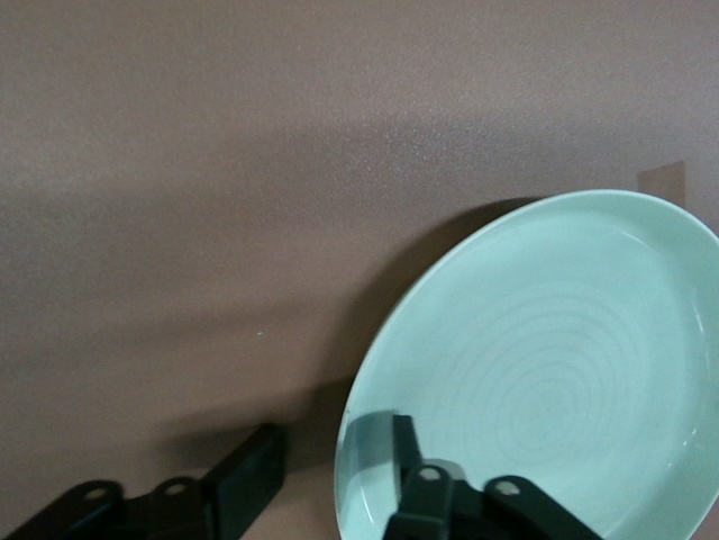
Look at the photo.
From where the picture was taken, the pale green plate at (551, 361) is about 17 cm away.
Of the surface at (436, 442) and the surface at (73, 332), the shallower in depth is the surface at (73, 332).
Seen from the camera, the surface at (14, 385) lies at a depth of 12 cm.
